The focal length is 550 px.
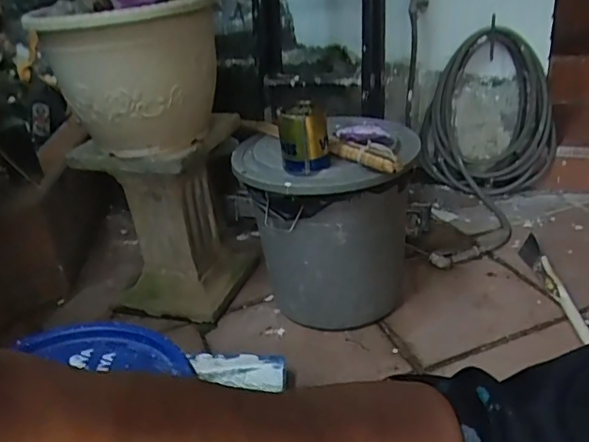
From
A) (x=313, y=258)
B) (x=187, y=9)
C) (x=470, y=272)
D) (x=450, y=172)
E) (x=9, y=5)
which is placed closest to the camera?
(x=187, y=9)

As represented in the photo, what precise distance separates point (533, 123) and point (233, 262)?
3.091ft

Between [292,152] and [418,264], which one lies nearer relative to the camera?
[292,152]

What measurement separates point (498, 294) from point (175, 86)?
0.858 meters

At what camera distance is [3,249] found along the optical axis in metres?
1.361

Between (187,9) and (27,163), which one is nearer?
(187,9)

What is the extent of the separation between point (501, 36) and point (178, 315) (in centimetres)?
116.4

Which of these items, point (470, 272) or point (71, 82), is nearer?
point (71, 82)

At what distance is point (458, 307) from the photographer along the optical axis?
125.0 cm

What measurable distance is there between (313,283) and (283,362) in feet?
0.570

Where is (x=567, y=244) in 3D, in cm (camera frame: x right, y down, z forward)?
(69.8, 5.9, 139.8)

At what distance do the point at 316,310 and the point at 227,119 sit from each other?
492 millimetres

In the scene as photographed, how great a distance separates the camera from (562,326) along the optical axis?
3.843 ft

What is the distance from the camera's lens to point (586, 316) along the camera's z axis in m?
1.171

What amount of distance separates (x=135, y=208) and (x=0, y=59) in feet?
3.970

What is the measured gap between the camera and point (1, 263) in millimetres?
1367

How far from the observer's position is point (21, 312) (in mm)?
1411

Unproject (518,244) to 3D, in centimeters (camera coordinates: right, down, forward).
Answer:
(58.5, 6.1, 142.9)

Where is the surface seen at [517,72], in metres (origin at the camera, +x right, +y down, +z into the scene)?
(0.635, -0.422, 1.556)

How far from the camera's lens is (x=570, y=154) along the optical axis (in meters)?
1.548

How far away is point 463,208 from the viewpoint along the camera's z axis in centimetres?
160.6

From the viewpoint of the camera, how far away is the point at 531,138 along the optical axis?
5.142 feet

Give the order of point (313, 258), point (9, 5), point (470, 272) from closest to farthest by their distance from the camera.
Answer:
point (313, 258) < point (470, 272) < point (9, 5)
